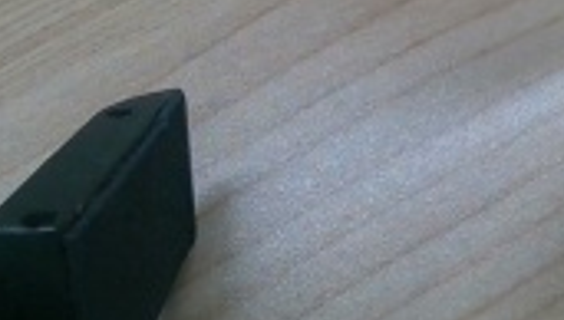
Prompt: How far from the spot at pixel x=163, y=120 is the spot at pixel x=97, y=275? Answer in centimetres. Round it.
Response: Estimated: 2 centimetres.

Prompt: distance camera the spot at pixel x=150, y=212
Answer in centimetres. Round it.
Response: Its depth is about 8 centimetres.

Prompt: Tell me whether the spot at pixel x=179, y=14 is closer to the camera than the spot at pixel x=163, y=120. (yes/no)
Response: No

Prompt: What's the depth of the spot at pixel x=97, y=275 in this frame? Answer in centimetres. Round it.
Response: Approximately 7 centimetres.

